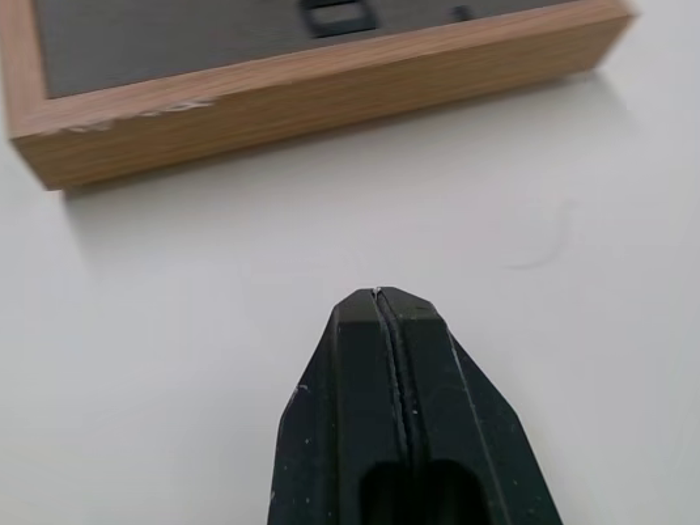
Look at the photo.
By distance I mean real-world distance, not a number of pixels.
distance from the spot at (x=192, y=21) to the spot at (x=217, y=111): 2.7 cm
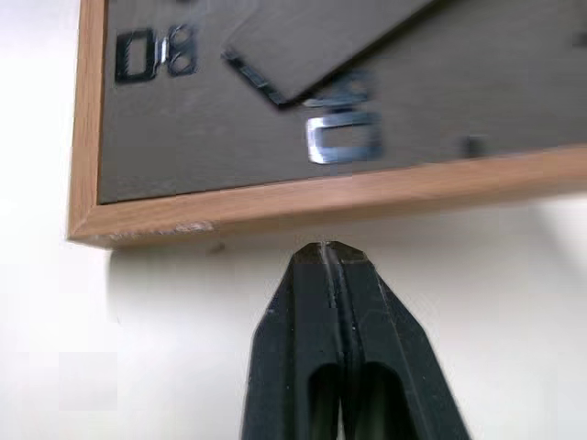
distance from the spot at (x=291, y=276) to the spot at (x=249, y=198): 3.0 cm
